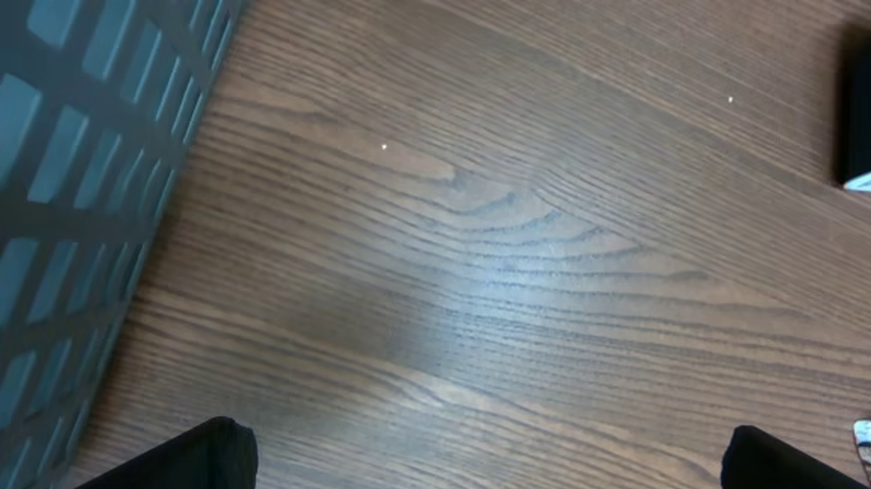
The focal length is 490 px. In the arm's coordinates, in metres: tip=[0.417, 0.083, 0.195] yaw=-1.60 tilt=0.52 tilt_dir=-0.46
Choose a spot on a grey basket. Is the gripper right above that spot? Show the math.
Grey basket: pixel (108, 61)
Where the gripper would land: (402, 333)
Offset right in the image ≈ -0.093 m
Offset up in the image ≈ 0.091 m
Image right, in the arm's axes = (cos(yaw), sin(yaw)) = (cos(-1.60), sin(-1.60)) = (-0.029, -1.000)
Image up, in the arm's axes = (-sin(yaw), cos(yaw)) = (1.000, -0.029)
Move = offset right · image right + offset up · image up = -0.093 · (-0.029, -1.000) + 0.091 · (1.000, -0.029) = (0.094, 0.090) m
Goal = tip + move = (0.417, 0.083) + (0.094, 0.090) = (0.511, 0.173) m
Distance to move = √(0.094² + 0.090²) = 0.130 m
Lined up (within 0.02 m)? 0.130 ≥ 0.02, so no
